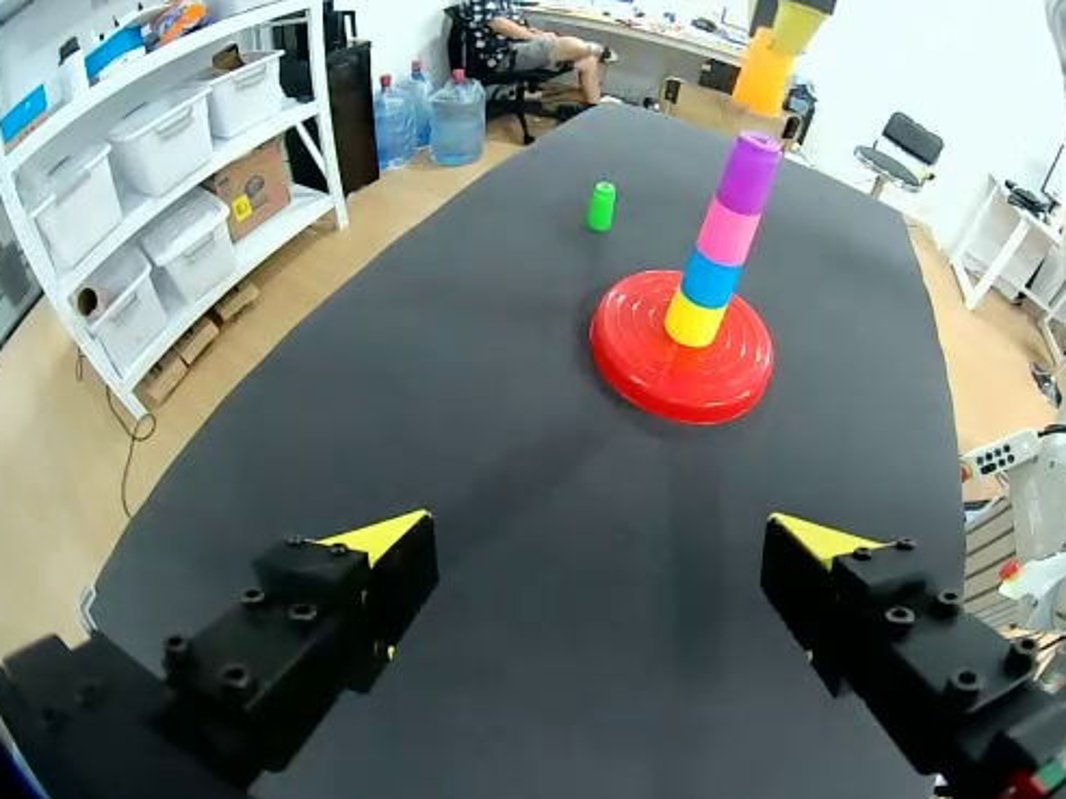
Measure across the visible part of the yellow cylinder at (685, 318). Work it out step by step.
Actual size ≈ 4.6 cm
Edge pixels: (667, 312), (718, 330)
Size in pixels = √((718 - 667)² + (330 - 312)²) = 54 px
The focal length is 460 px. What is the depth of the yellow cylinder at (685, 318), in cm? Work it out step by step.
Distance from the camera = focal length · actual size / size in pixels = 460 · 4.6 / 54 = 39.2 cm
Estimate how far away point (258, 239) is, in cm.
125.2
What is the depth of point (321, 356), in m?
0.356
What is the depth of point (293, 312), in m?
1.265
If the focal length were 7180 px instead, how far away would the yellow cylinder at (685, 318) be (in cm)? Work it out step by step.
Distance from the camera = focal length · actual size / size in pixels = 7180 · 4.6 / 54 = 611.6 cm
